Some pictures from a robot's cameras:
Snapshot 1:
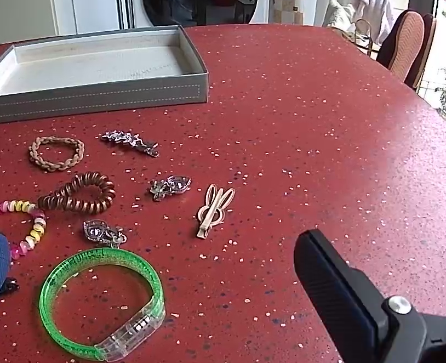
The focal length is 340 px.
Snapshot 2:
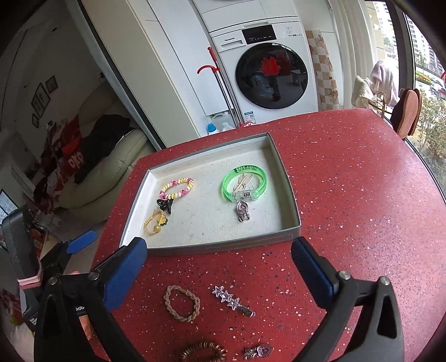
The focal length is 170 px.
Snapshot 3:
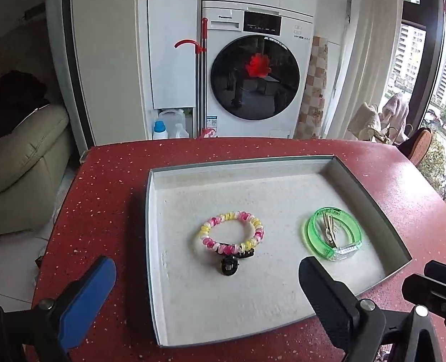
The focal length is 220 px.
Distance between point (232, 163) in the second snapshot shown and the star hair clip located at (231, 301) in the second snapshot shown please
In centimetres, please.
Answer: They're about 25.1 centimeters apart.
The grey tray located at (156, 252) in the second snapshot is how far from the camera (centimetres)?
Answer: About 24.1 centimeters from the camera.
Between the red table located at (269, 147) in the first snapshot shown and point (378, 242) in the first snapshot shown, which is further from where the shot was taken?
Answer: The red table located at (269, 147) in the first snapshot shown is further.
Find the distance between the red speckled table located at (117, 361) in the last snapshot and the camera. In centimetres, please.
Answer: Depth: 12.7 centimeters.
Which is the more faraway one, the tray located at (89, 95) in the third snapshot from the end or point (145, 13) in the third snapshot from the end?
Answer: That would be point (145, 13) in the third snapshot from the end.
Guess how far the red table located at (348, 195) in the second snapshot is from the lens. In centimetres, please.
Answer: Maybe 20.4 centimeters.
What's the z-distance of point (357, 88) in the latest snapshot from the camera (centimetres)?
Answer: 98.1 centimeters or so.
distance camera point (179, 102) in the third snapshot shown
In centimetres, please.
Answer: Point (179, 102) in the third snapshot shown sits about 115.9 centimeters away.
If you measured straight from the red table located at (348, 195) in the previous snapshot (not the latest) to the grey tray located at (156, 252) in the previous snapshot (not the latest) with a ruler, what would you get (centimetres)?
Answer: Around 30.8 centimeters.
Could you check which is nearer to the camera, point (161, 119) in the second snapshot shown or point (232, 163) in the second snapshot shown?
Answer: Going with point (232, 163) in the second snapshot shown.
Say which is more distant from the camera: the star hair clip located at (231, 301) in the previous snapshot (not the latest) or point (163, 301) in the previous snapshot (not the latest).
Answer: Point (163, 301) in the previous snapshot (not the latest).
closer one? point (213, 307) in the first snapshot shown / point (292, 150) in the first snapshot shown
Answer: It looks like point (213, 307) in the first snapshot shown is nearer.
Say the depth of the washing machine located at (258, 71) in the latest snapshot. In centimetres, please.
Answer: It's about 106.5 centimeters away.
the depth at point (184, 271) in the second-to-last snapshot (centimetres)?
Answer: Around 22.9 centimeters.
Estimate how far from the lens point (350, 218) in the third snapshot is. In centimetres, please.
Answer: Roughly 25.5 centimeters.
